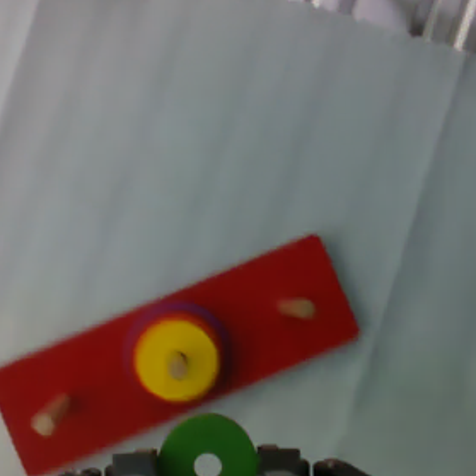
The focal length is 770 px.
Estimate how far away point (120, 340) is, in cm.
37.8
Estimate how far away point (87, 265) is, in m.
0.388
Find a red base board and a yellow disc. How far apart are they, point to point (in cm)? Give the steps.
Red base board: pixel (81, 367), depth ≈ 37.6 cm
Yellow disc: pixel (174, 347), depth ≈ 35.0 cm
Gap across the image ≈ 4.9 cm
Depth gap = 37.6 - 35.0 = 2.6 cm
Straight-line distance = √(gap across the image² + depth gap²) = √(4.9² + 2.6²) = 5.5 cm
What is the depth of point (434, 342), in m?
0.399
